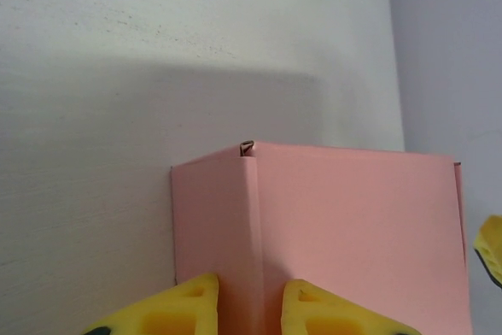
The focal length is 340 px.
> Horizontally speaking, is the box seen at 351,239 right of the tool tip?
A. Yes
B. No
A. Yes
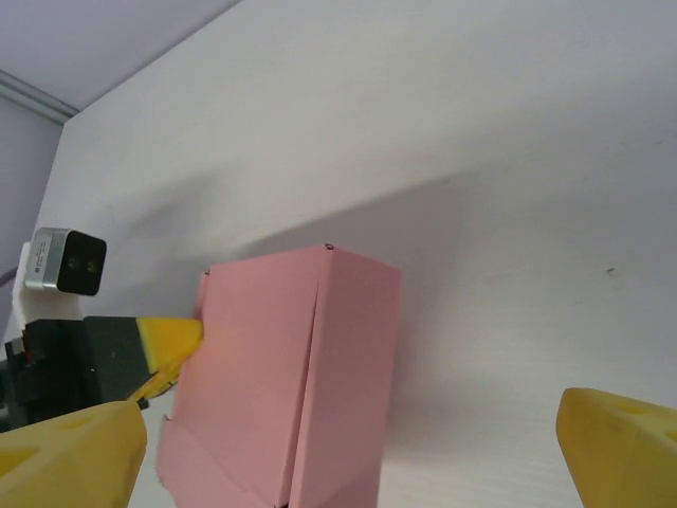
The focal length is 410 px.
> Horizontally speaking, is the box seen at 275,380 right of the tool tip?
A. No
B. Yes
A. No
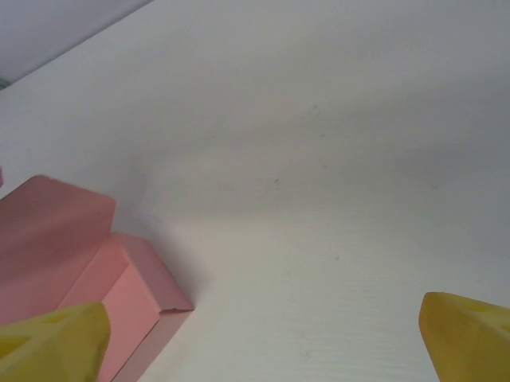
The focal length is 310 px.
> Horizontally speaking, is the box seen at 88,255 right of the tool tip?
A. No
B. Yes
A. No
